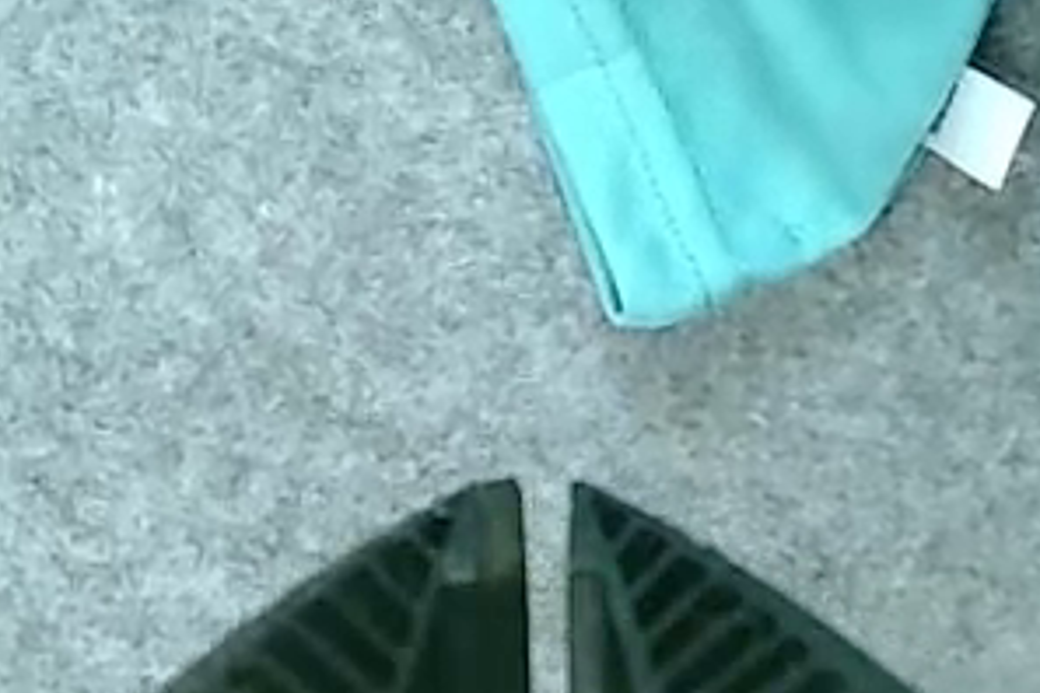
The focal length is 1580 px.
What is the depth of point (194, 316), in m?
0.261
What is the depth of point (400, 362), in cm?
25.7
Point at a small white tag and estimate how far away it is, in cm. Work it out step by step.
Position in the image: (985, 117)
Edge pixels: (962, 169), (1004, 85)
Size in the image = √((1004 − 962)² + (169 − 85)²) = 94 px
Physical size ≈ 1.3 cm
Depth = focal length × physical size / size in the image = 1580 × 1.3 / 94 = 21.9 cm
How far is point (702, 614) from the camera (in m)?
0.117
